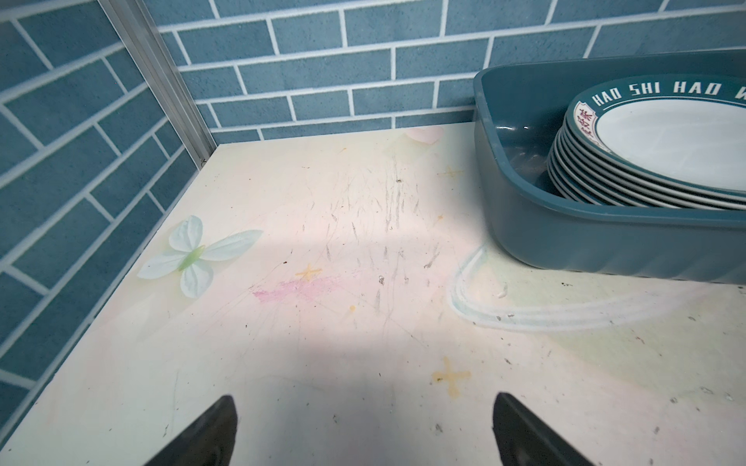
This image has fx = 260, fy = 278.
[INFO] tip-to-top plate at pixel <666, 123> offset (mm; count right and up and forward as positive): (262, 81, 182)
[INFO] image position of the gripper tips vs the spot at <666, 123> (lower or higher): lower
